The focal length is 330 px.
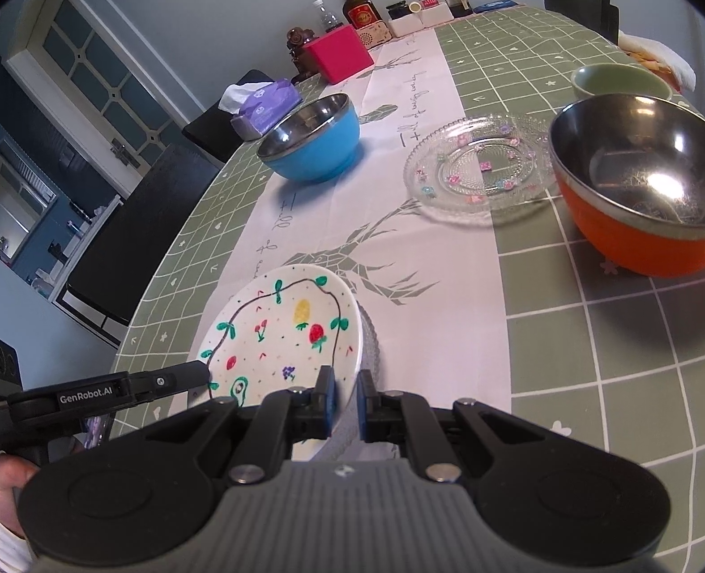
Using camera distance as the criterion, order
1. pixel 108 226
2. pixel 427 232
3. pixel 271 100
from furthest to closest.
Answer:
pixel 271 100
pixel 108 226
pixel 427 232

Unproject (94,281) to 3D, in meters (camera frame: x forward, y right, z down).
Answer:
(0.433, -0.423, -0.012)

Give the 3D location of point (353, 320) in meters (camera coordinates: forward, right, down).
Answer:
(0.168, 0.000, 0.017)

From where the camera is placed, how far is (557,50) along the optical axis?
0.35 metres

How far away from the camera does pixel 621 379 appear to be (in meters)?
0.12

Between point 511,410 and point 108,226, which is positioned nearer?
point 511,410

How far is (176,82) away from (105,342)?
1.40 meters

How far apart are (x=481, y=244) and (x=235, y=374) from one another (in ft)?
0.61

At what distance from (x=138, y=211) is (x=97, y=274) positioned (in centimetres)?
16.4

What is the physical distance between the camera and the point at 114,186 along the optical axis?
1.59 m

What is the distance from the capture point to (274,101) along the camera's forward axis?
67.2 centimetres

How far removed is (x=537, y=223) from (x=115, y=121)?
2099 mm

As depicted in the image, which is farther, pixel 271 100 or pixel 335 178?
pixel 271 100

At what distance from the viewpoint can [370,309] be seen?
23.3 cm

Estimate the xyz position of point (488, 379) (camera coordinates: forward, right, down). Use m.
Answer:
(0.164, 0.072, 0.049)

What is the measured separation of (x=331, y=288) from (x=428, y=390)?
79 millimetres

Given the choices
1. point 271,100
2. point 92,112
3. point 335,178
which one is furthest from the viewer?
point 92,112

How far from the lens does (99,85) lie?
116.6cm

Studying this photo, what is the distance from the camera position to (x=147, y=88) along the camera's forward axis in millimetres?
1073

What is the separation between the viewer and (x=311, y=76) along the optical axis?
0.91 m

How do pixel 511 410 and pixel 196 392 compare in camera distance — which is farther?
pixel 196 392

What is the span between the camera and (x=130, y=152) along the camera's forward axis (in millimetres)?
1582

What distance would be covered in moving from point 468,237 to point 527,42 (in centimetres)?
48.0
